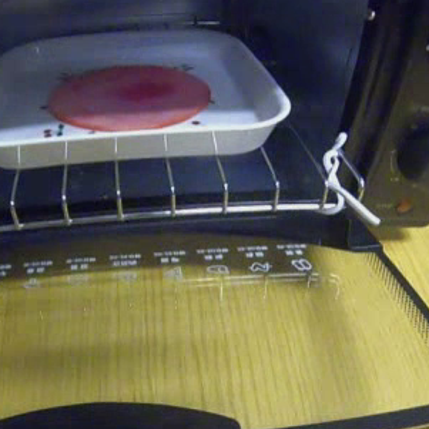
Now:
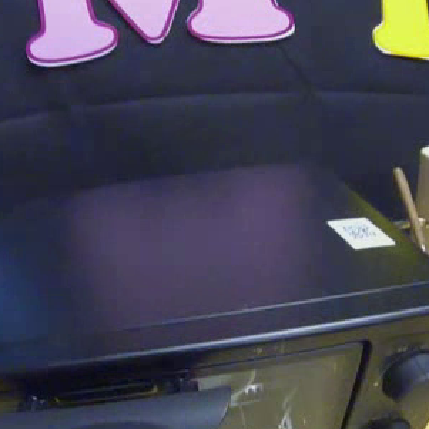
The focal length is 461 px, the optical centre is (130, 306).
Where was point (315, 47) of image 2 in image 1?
out of view
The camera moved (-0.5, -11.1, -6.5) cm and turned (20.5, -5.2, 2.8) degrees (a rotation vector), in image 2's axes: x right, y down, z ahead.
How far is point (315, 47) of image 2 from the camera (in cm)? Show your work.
Match in image 1: out of view, so can't triangulate
Depth: about 54.2 cm
